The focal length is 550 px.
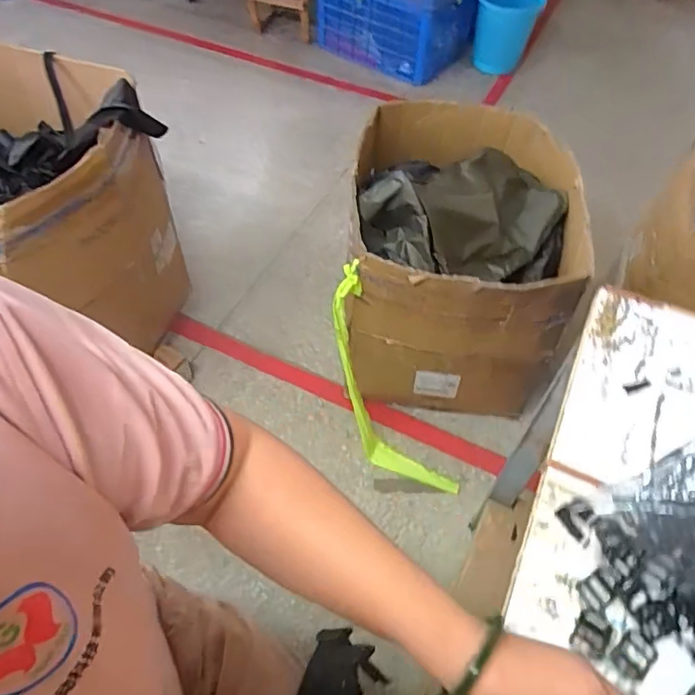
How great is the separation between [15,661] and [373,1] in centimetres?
236.0

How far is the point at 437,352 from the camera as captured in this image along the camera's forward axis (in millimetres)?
1172

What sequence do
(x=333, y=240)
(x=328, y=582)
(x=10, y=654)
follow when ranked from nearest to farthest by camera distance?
(x=10, y=654) < (x=328, y=582) < (x=333, y=240)

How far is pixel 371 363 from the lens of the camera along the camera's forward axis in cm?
126.9

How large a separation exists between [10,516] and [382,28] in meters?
2.36

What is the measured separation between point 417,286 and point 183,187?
109.2 cm

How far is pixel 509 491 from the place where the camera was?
1047 millimetres

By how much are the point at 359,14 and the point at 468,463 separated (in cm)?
182.0

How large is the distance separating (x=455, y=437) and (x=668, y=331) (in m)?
0.79

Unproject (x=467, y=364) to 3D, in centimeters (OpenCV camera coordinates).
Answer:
(26.0, 3.7, 120.3)

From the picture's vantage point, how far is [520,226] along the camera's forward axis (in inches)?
47.82

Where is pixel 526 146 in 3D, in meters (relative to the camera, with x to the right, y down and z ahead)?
(0.420, -0.471, 1.293)

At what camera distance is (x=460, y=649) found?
0.34m

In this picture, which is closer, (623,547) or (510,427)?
(623,547)

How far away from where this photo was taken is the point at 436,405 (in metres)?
1.39

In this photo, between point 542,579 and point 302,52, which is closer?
point 542,579

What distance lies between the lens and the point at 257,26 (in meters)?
2.42

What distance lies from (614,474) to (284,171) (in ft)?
5.58

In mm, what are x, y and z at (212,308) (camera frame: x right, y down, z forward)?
(-367, -107, 1499)

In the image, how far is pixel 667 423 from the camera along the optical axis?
1.916 ft

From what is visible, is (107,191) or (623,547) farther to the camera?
(107,191)

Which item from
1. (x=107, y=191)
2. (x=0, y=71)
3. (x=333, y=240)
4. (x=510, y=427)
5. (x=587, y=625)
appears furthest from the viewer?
(x=333, y=240)

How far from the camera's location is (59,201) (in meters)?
0.85
